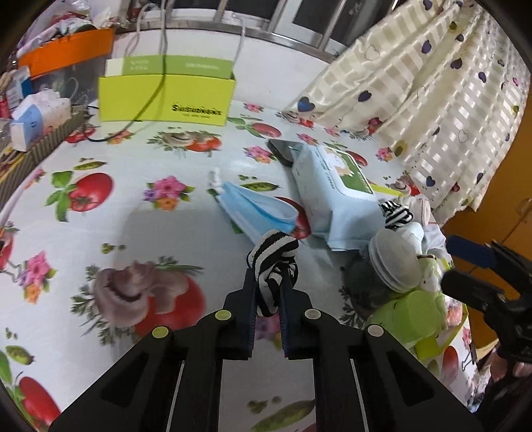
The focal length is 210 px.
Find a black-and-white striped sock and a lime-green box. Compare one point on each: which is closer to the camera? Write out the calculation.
Black-and-white striped sock: at (274, 254), depth ≈ 11.0 cm
Lime-green box: at (198, 98), depth ≈ 30.3 cm
Comparison: 11.0 < 30.3
Closer: black-and-white striped sock
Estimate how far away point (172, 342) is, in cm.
6.4
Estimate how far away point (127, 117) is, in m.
0.286
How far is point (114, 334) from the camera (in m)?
0.106
